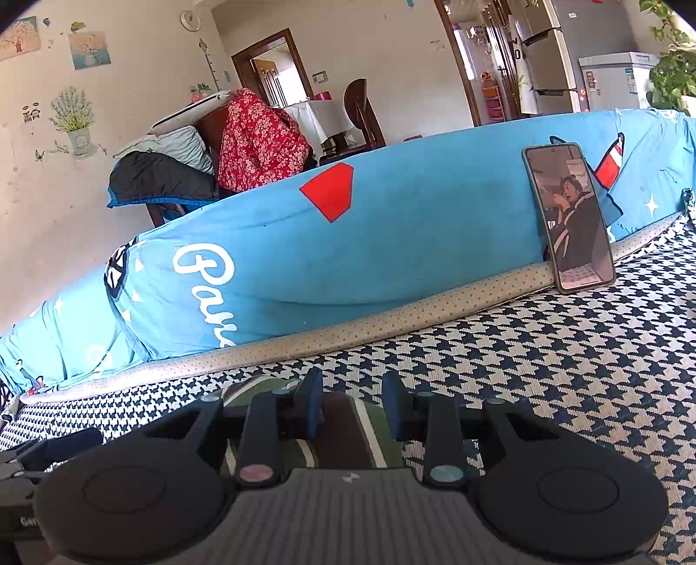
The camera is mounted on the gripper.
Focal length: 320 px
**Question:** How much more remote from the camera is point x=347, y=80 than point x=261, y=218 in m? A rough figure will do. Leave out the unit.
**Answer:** 2.8

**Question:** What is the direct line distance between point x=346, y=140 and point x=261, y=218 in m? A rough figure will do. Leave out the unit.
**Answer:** 2.0

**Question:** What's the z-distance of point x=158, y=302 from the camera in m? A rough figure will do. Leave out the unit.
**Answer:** 0.4

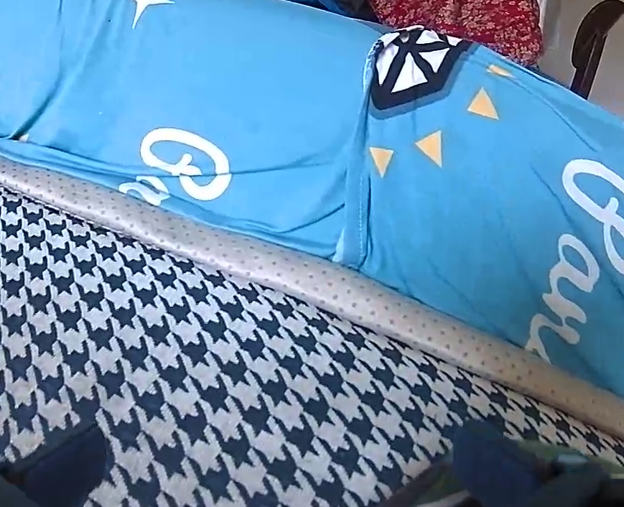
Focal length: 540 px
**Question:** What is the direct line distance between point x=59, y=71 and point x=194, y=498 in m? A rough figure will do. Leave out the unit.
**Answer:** 0.4

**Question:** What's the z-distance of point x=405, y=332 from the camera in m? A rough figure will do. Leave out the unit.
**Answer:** 0.3

